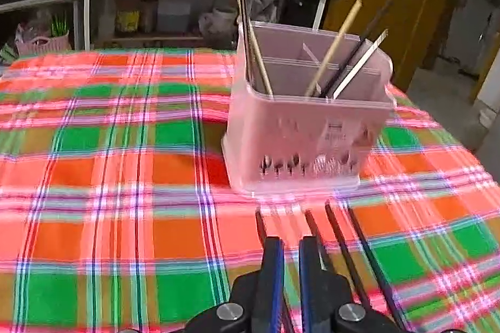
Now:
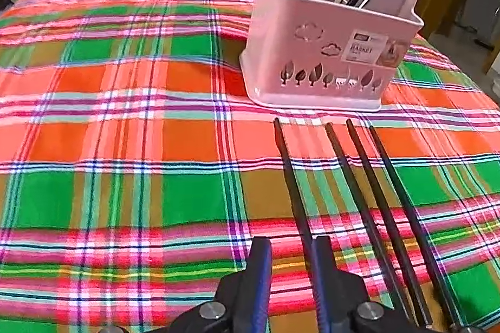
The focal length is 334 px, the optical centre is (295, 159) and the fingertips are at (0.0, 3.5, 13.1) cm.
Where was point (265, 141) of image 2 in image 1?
[248, 234]
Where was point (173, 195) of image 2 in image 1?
[167, 292]
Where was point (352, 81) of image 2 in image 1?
[331, 162]
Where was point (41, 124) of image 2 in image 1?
[39, 222]
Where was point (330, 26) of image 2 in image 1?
[303, 120]
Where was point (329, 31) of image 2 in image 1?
[303, 125]
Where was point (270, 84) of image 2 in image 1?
[251, 175]
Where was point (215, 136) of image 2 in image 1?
[202, 233]
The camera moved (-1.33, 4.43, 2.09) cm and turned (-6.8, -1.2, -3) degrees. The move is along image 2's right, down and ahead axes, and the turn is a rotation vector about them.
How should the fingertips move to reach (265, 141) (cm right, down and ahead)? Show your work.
Same point in image 1: (248, 234)
Lens distortion: small
Without the rotation = (248, 234) rotated by (6.8, 1.2, 3) degrees = (253, 191)
Shift in y = 191 − 141 = 50 px
Pixels from centre = 191 − 159 = 32 px
Depth = (focal length × move down − pixels from centre × move ahead) / shift = (334 × 4.43 − 32 × 2.09) / 50 = (1479.62 − 66.88) / 50 = 1412.74 / 50 = 28.3 cm
Right of the camera = (x − centre x) × depth / focal length = (265 − 295) × 28.3 / 334 = -2.5 cm
Down from the camera = (y − centre y) × depth / focal length = (141 − 159) × 28.3 / 334 = -1.5 cm
From the fingertips = (right, down, depth) − fingertips = (-2.5, -1.5, 28.3) − (0.0, 3.5, 13.1) = (-2.5, -5.0, 15.2) cm
Between the fingers? no
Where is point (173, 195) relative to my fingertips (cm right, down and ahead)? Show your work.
Same point in image 1: (167, 292)
Lens distortion: too large to triangulate
Depth by eye ≈ 21.5 cm
Right of the camera ≈ -8.2 cm
Down from the camera ≈ 2.4 cm
From the fingertips = (right, down, depth) − fingertips = (-8.2, 2.4, 21.5) − (0.0, 3.5, 13.1) = (-8.2, -1.1, 8.4) cm
Between the fingers? no
